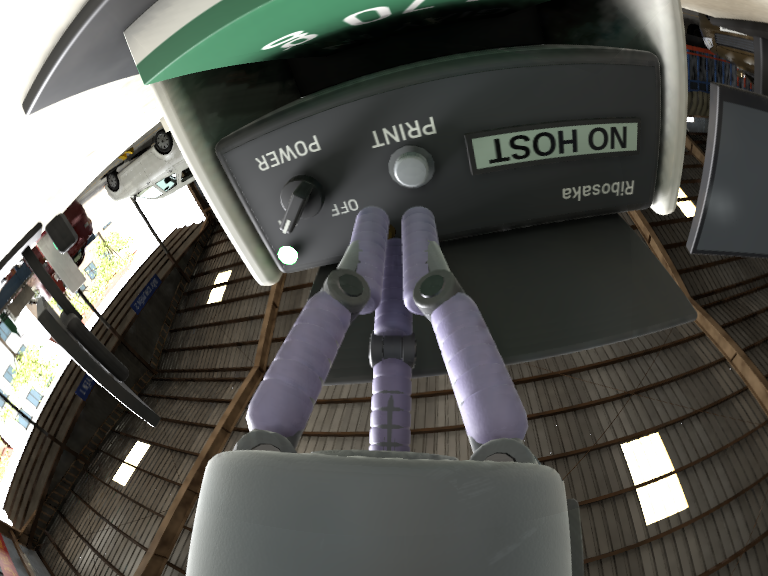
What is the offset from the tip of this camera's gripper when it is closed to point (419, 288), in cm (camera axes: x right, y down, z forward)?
(0.6, 1.8, -3.6)

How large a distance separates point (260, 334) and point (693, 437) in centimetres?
1098.5

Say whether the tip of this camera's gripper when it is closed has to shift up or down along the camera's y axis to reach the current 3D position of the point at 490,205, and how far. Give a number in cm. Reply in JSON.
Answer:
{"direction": "up", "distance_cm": 3.8}

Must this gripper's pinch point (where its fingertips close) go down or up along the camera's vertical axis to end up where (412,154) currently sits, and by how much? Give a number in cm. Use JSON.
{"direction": "up", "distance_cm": 6.0}

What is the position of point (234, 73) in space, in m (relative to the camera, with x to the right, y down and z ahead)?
(-0.132, -0.190, 0.212)

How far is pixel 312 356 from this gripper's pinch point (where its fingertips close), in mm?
69

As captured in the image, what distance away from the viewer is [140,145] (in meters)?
5.678

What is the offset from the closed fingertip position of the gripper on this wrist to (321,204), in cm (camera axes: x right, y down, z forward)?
(-4.6, -3.7, 7.2)

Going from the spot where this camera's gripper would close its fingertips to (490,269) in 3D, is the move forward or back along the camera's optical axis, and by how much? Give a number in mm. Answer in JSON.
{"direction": "forward", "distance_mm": 64}

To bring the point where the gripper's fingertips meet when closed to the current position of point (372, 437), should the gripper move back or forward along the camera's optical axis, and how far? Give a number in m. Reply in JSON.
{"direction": "back", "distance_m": 0.031}

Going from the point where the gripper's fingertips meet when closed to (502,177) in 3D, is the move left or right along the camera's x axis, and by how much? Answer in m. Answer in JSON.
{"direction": "right", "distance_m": 0.072}

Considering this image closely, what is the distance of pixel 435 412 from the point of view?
20.031 ft

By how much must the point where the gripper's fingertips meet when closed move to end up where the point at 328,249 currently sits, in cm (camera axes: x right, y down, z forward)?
(-4.7, -1.1, 10.7)

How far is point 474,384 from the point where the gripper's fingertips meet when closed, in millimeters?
76

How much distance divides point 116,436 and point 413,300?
41.751ft

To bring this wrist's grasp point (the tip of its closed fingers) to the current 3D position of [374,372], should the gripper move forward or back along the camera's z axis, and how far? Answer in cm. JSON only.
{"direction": "back", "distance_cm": 1.9}

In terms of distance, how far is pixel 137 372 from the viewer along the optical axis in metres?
9.273

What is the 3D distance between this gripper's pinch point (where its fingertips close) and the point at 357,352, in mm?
73

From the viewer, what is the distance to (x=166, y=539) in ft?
12.384

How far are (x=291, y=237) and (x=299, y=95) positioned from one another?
0.793ft
